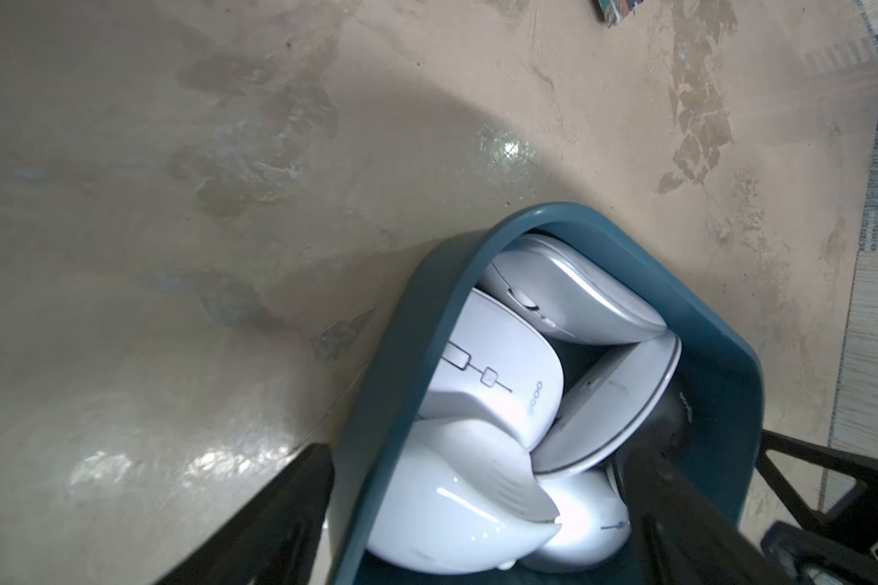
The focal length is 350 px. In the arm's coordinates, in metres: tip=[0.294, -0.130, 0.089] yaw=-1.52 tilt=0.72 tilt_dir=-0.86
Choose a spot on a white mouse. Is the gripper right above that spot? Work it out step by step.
White mouse: at (458, 501)
Going straight down, the gripper lands at: (391, 377)
Offset right in the picture ~ 0.005 m
Offset up in the picture ~ -0.025 m
Picture right, in the arm's axes = (cos(yaw), sin(yaw)) = (cos(-1.52), sin(-1.52)) = (0.051, -0.999)
Picture up, in the arm's axes = (-sin(yaw), cos(yaw)) = (0.999, 0.051)
Move = offset right * picture right + offset up * picture up = 0.005 * (0.051, -0.999) + (-0.025) * (0.999, 0.051) = (-0.025, -0.006) m
Goal = tip + move = (0.294, -0.130) + (-0.025, -0.006) = (0.269, -0.136) m
Length of the move = sqrt((-0.025)**2 + (-0.006)**2) = 0.026 m
Lined up (within 0.02 m)? 0.026 >= 0.02, so no
